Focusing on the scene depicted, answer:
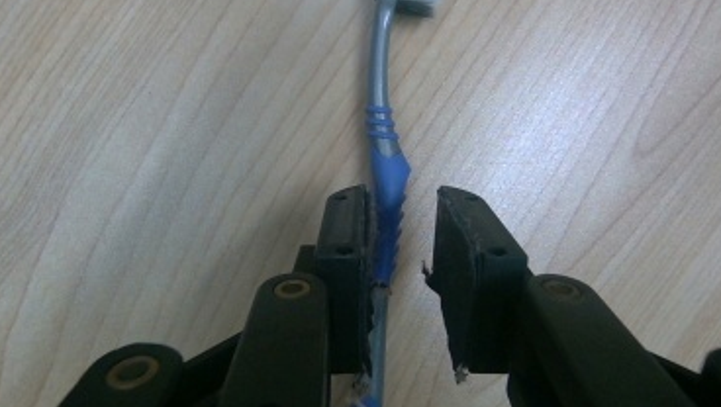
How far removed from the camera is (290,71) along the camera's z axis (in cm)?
12.5

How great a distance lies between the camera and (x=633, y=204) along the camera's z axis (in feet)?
0.430

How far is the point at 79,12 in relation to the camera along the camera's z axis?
0.400 feet

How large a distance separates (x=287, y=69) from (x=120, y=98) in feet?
0.160

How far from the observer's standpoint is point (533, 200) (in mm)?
129

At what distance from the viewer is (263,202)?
12.6 cm

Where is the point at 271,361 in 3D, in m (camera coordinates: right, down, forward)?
(-0.012, 0.021, 0.056)

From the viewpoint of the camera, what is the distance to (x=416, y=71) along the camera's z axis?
12.7 centimetres

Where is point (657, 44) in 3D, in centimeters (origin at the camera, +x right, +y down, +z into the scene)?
(9.1, -4.9, 13.0)

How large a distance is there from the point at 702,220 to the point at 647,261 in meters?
0.022

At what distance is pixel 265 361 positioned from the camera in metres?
0.056

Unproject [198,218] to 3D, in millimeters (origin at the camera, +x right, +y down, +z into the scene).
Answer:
(-48, 4, 125)

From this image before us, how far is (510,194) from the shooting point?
0.129 meters

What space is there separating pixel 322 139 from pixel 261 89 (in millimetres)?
23

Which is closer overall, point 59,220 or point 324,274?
point 324,274

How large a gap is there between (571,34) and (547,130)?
0.098 feet

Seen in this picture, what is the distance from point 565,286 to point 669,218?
8.7 cm

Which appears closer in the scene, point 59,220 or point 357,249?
point 357,249

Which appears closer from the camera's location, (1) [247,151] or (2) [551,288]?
(2) [551,288]

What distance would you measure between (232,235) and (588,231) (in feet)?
0.356

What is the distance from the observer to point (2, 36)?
0.398 feet
